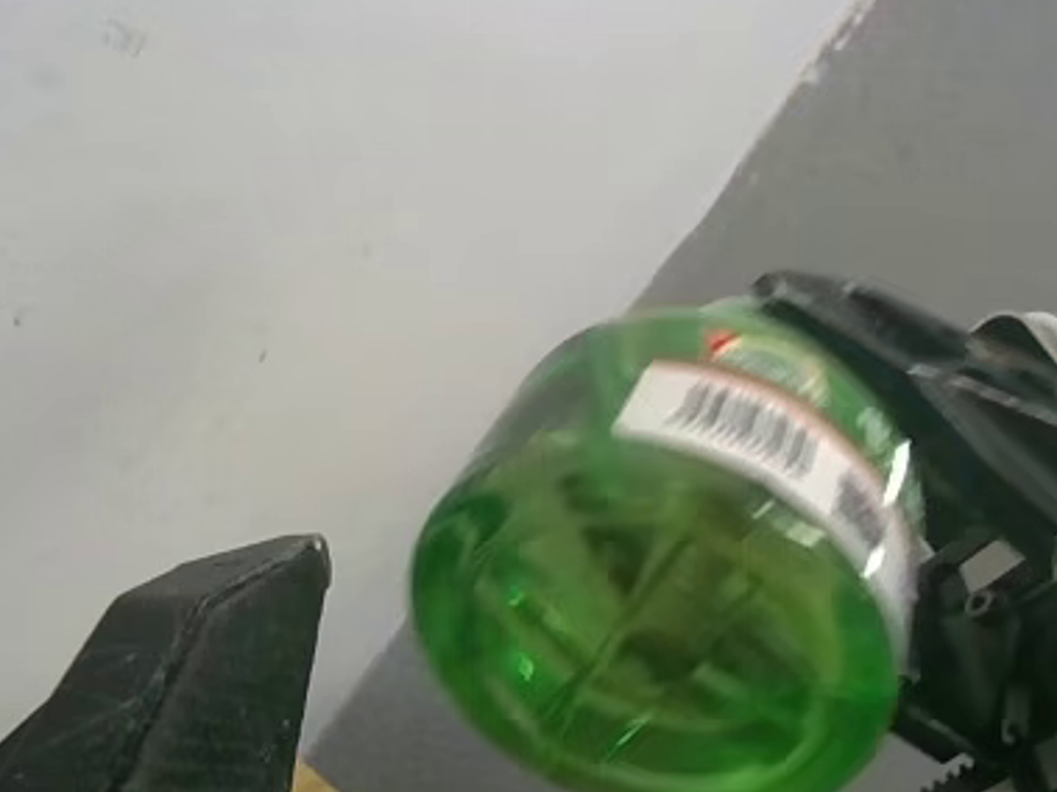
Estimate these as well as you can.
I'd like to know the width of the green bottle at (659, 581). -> Approximately 4.8 centimeters.
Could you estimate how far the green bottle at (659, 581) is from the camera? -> Approximately 10.8 centimeters.
